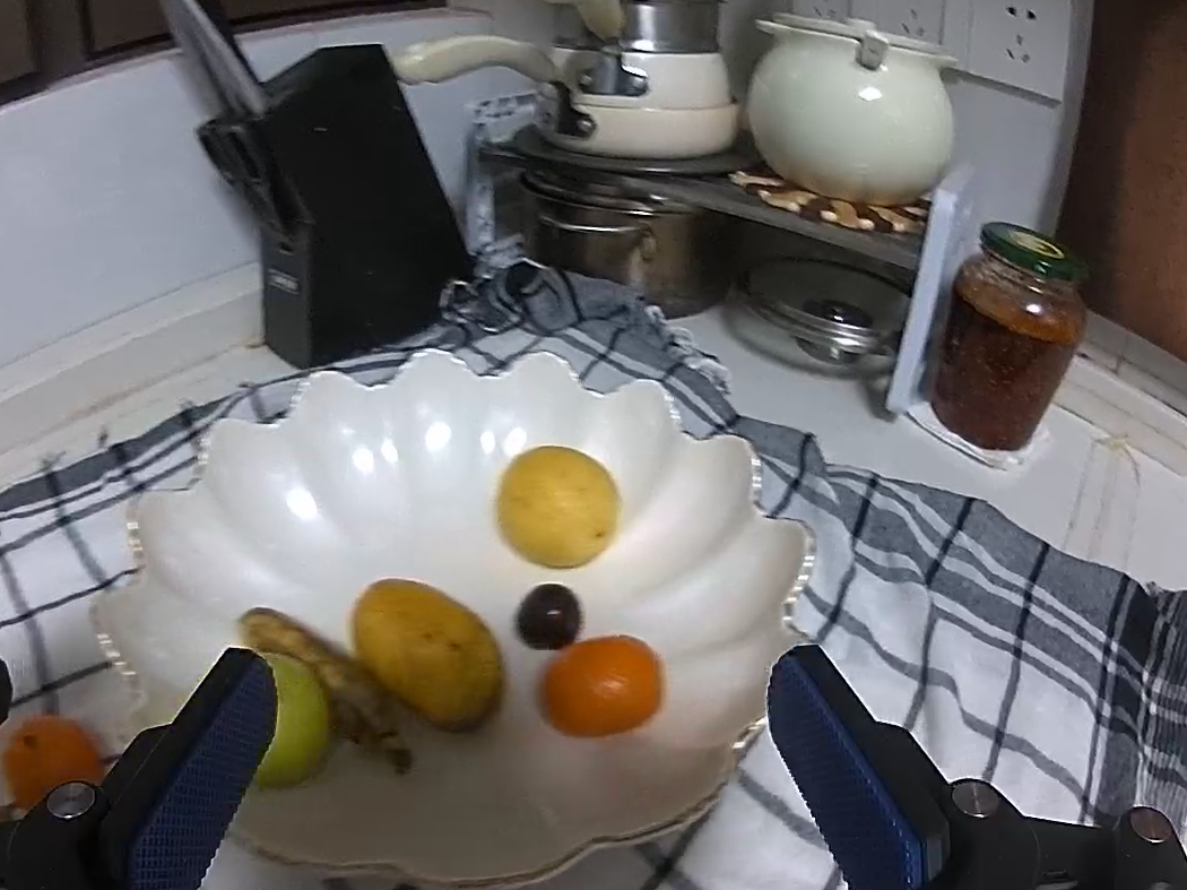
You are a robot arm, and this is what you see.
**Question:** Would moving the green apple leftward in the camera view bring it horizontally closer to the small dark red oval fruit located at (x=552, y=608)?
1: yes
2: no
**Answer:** 2

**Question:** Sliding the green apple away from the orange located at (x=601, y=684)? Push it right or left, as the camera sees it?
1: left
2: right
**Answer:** 1

